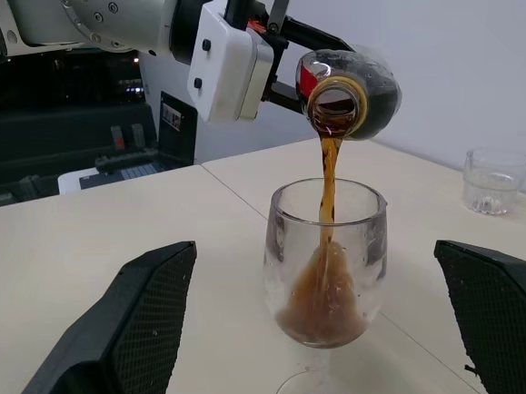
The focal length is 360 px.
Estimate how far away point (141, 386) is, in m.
0.065
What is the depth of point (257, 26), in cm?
19.6
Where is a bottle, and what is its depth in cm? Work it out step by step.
Pixel: (348, 90)
Opposite edges: (348, 51), (348, 139)
Apparent span = 139 - 51 = 88 px
True span ≈ 4.4 cm
Depth = focal length * true span / apparent span = 360 * 4.4 / 88 = 18.0 cm
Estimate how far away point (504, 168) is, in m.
0.485
